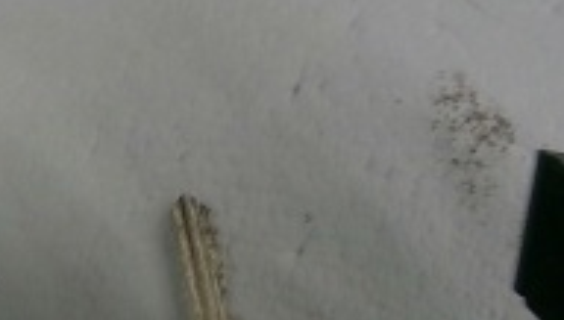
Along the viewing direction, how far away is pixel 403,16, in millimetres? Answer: About 144 millimetres
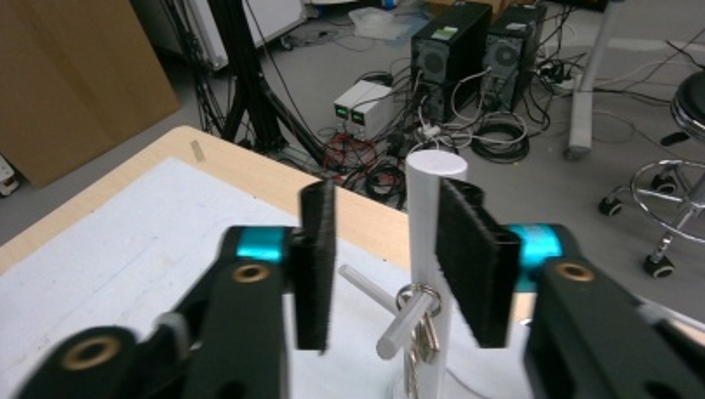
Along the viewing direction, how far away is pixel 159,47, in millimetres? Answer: About 2266 millimetres
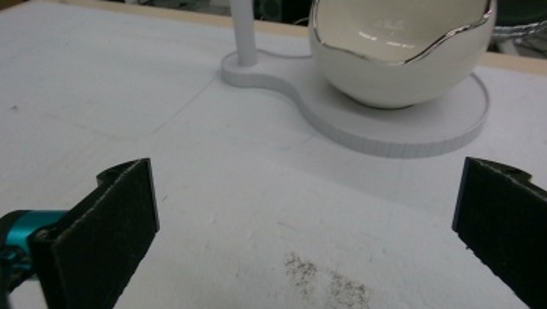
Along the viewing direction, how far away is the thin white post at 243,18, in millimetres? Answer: About 306 millimetres
